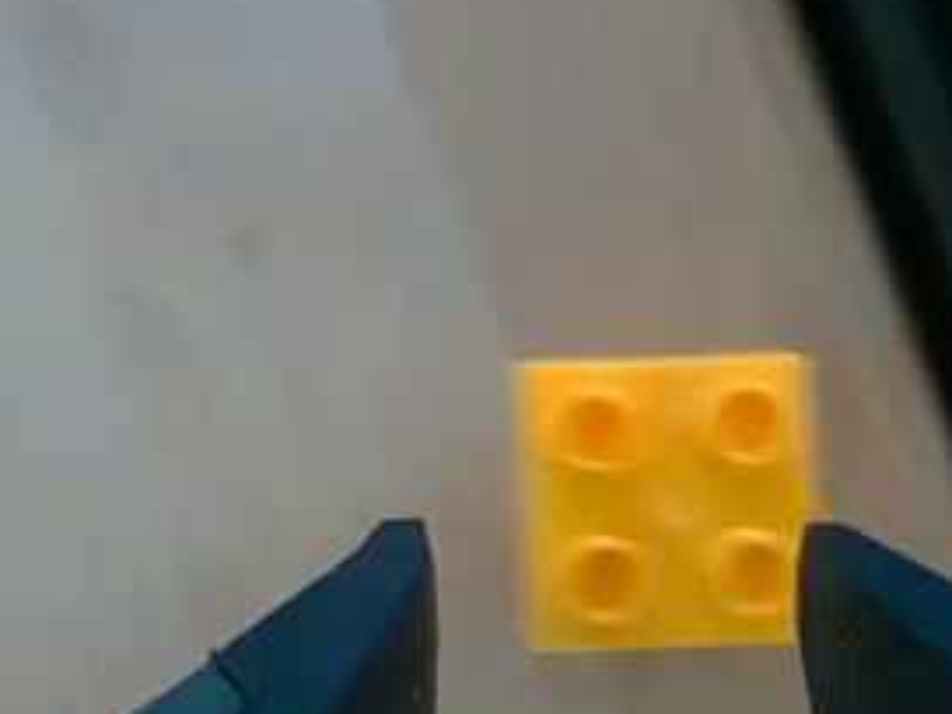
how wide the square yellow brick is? 3.4 cm
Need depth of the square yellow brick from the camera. 13.0 cm
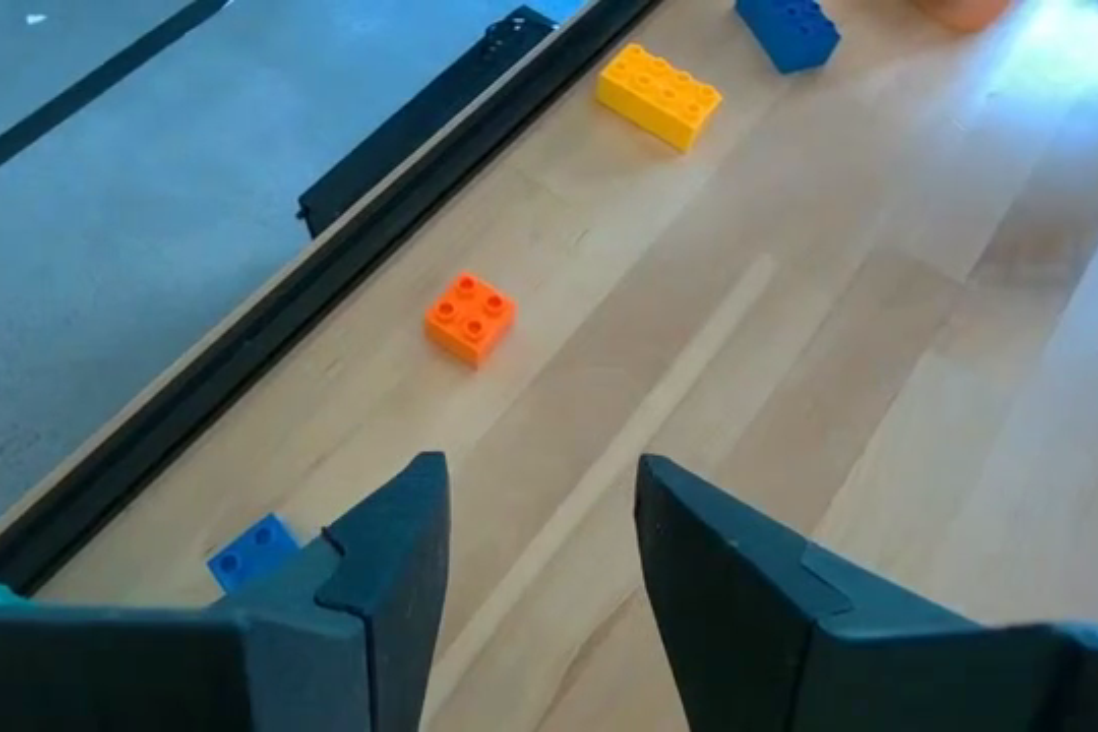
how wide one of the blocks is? 3.4 cm
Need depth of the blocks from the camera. 31.2 cm
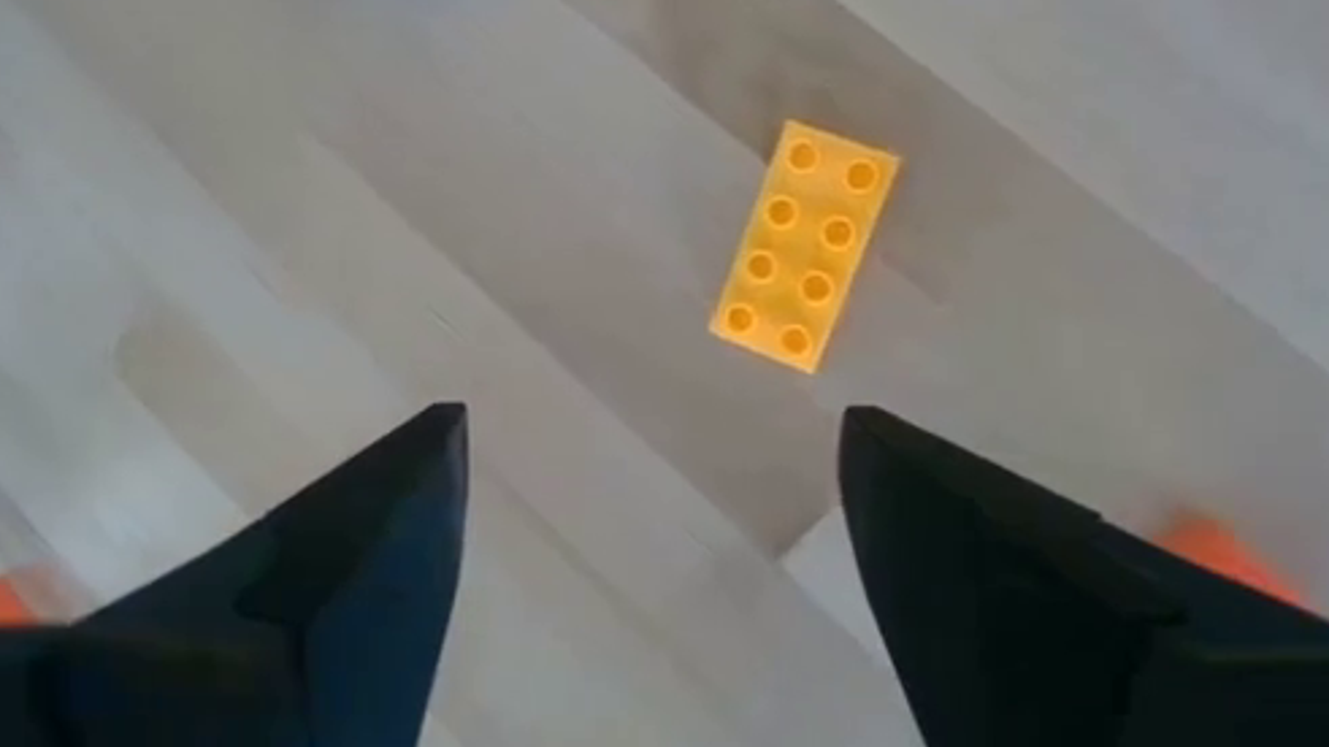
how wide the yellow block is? 3.3 cm
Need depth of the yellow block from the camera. 25.0 cm
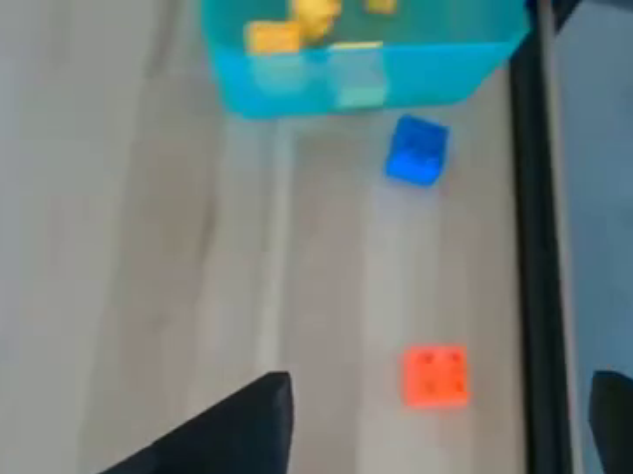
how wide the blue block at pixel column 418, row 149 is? 3.5 cm
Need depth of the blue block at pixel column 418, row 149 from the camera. 35.0 cm
